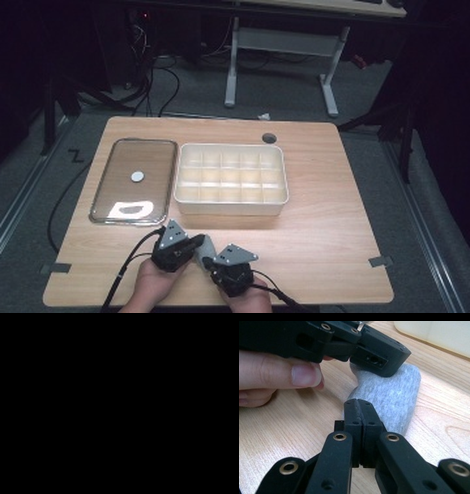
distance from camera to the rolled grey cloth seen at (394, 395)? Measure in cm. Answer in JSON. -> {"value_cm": 11.6}
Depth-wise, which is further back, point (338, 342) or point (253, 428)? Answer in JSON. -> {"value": "point (253, 428)"}
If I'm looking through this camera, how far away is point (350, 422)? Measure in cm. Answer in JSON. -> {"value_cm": 7.5}
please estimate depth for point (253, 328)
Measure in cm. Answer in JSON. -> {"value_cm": 7.3}
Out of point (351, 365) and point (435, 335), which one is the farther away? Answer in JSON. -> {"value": "point (435, 335)"}
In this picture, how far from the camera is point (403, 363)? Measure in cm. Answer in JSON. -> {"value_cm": 13.1}
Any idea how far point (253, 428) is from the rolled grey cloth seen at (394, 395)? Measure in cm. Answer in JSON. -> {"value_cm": 12.2}
